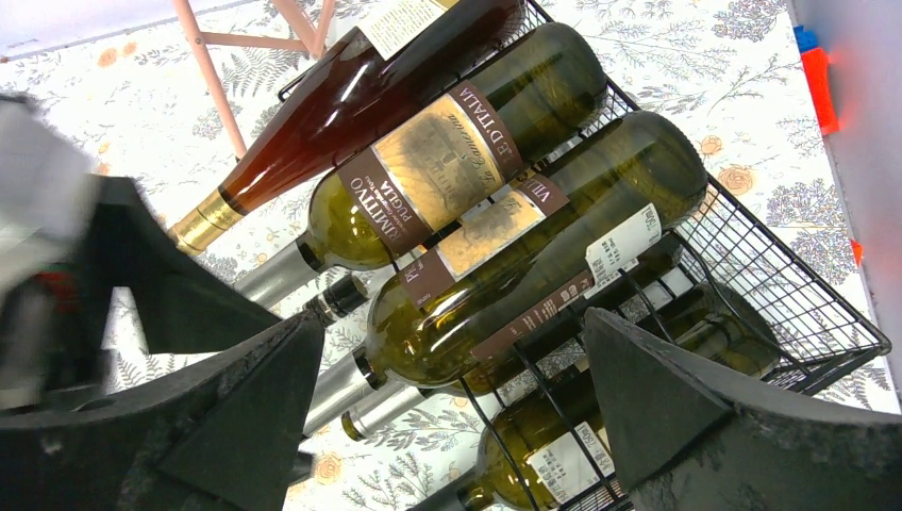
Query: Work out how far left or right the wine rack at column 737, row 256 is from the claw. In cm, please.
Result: right by 23.5 centimetres
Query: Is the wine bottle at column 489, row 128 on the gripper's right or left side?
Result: right
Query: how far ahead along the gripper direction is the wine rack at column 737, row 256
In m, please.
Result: 0.164 metres
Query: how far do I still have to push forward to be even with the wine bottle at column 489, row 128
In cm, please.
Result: 15.5 centimetres
